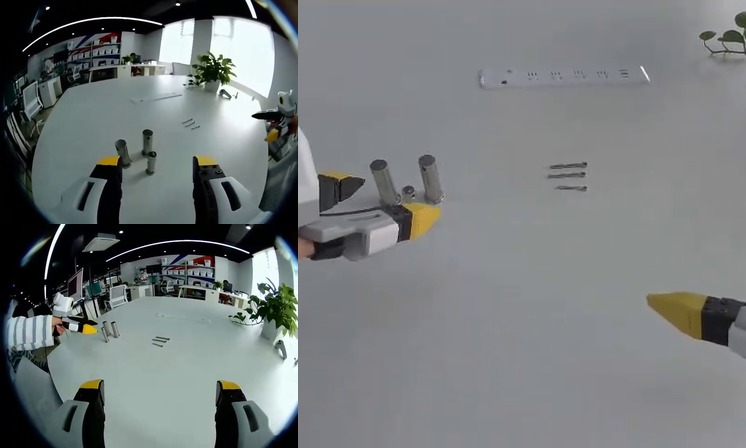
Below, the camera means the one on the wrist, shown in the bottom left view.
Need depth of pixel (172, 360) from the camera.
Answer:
Roughly 26.1 centimetres.
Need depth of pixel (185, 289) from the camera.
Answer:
Roughly 423.4 centimetres.
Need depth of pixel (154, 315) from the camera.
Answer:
Roughly 55.2 centimetres.
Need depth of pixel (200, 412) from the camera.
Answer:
Roughly 13.5 centimetres.
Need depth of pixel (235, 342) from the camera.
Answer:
Roughly 29.9 centimetres.
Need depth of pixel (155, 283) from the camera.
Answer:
Roughly 378.5 centimetres.
